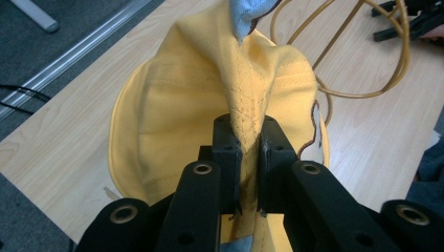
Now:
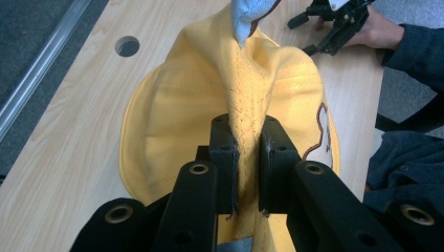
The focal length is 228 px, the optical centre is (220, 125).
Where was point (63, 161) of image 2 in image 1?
[147, 60]
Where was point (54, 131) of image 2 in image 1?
[146, 36]
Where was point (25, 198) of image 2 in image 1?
[108, 78]
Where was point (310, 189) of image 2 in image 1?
on the gripper
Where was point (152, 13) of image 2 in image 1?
out of view
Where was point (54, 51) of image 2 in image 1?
[131, 13]
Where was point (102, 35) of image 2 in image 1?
out of view
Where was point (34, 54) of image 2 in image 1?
[113, 10]
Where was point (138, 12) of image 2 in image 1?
out of view
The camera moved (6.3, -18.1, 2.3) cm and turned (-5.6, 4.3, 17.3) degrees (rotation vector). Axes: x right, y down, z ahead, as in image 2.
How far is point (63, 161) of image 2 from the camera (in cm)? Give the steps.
Same point in image 1: (147, 60)
Lens distortion: small
Without the rotation = (147, 60) rotated by (5.6, -4.3, -17.3) degrees = (105, 62)
Shift in y = 62 - 161 = -99 px
Pixels from centre = 62 - 125 = -63 px
Depth = (focal length * move down - pixels from centre * move ahead) / shift = (228 * (-18.1) - (-63) * 2.3) / (-99) = (-4126.8 - (-144.9)) / (-99) = -3981.9 / (-99) = 40.2 cm
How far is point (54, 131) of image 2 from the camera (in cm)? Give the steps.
Same point in image 1: (146, 36)
Lens distortion: small
Without the rotation = (146, 36) rotated by (5.6, -4.3, -17.3) degrees = (95, 37)
Shift in y = 37 - 131 = -94 px
Pixels from centre = 37 - 125 = -88 px
Depth = (focal length * move down - pixels from centre * move ahead) / shift = (228 * (-18.1) - (-88) * 2.3) / (-94) = (-4126.8 - (-202.4)) / (-94) = -3924.4 / (-94) = 41.7 cm
